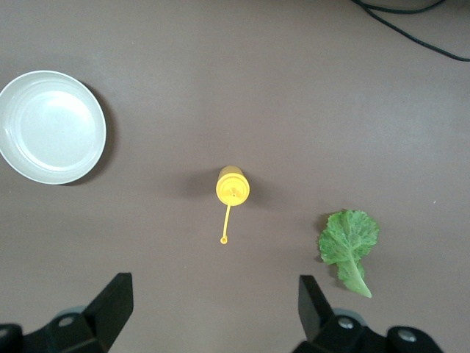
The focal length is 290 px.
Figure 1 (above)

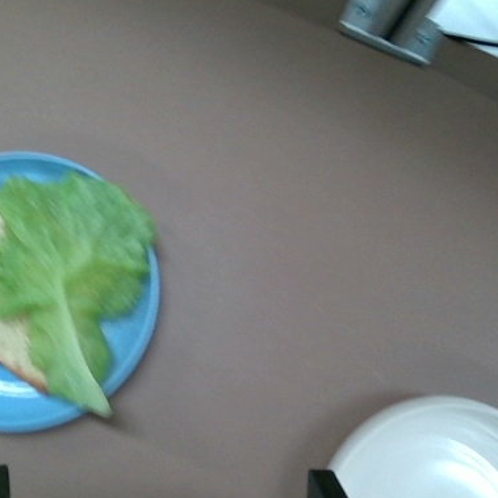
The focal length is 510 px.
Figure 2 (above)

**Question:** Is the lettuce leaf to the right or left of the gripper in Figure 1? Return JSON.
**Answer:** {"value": "right"}

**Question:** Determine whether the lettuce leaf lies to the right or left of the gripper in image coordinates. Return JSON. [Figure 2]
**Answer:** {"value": "left"}

